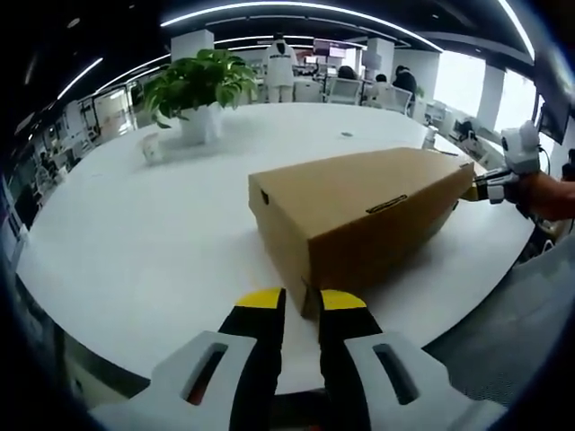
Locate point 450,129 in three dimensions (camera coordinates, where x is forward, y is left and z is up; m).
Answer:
(3.201, -3.800, 1.922)

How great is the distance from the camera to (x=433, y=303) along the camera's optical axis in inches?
7.09

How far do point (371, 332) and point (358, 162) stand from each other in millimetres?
191

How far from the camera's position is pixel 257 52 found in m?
4.59

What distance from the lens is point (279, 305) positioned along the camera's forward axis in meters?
0.09

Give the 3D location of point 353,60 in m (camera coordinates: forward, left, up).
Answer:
(4.186, -1.718, 4.361)

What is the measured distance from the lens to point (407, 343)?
4.9 centimetres

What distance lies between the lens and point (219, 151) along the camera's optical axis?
484 mm

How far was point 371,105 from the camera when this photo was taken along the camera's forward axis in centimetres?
277.8

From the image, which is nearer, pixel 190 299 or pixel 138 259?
pixel 190 299

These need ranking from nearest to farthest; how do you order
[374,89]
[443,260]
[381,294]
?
1. [381,294]
2. [443,260]
3. [374,89]

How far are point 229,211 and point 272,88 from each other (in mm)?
2765

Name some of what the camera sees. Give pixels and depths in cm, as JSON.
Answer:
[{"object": "white counter", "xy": [135, 233], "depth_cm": 25.4}, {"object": "closed shoe box", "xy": [359, 211], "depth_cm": 12.5}]

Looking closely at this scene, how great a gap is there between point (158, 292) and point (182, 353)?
206 millimetres

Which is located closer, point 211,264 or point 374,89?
point 211,264

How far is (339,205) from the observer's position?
0.13 metres

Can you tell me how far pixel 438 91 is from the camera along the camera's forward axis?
340.4cm

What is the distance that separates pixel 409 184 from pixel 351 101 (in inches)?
122.70
